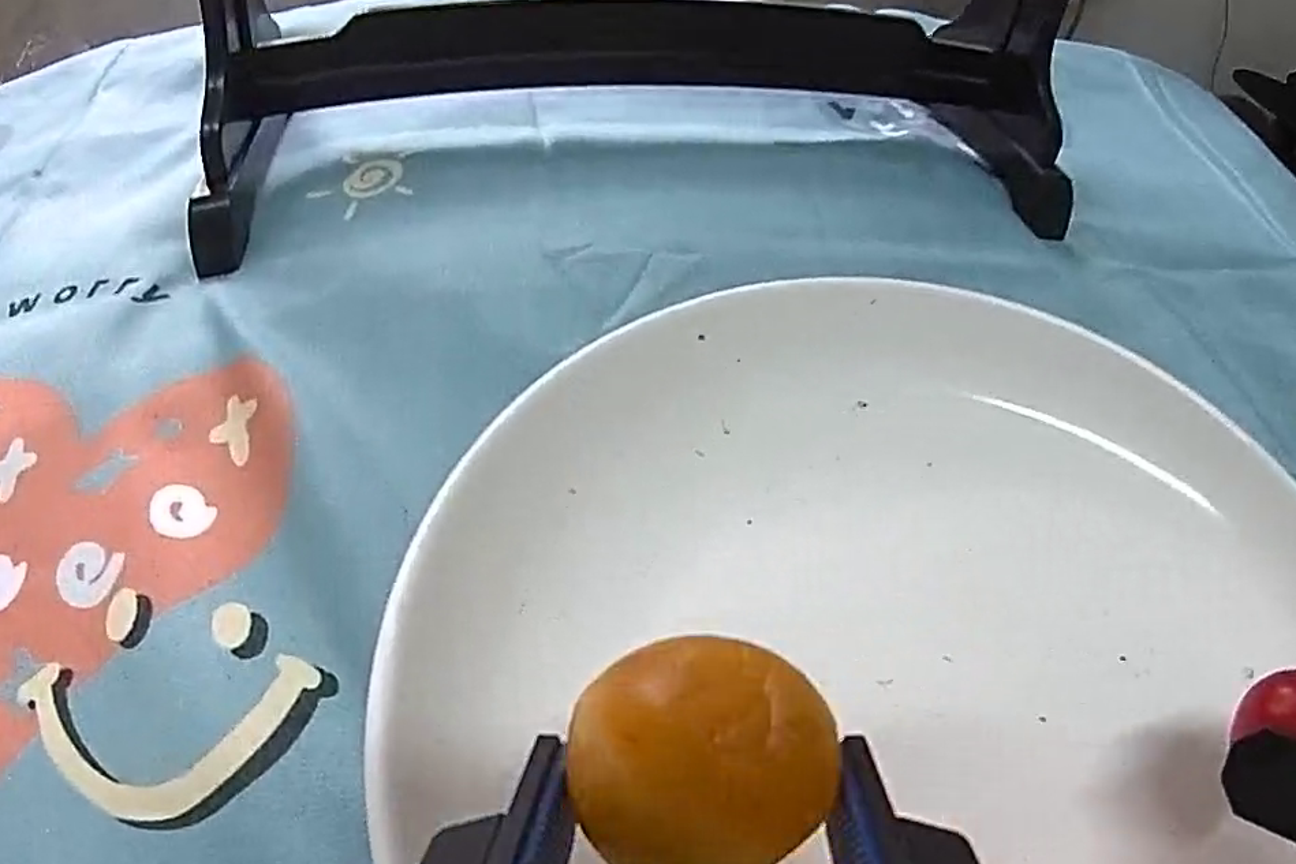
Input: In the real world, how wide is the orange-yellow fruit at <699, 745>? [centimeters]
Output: Just about 3.7 centimeters.
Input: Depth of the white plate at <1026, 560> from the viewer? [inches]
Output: Depth: 8.3 inches.
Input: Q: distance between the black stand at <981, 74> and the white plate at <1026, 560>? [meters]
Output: approx 0.264 meters
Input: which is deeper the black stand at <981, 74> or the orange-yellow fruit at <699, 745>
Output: The more distant is the black stand.
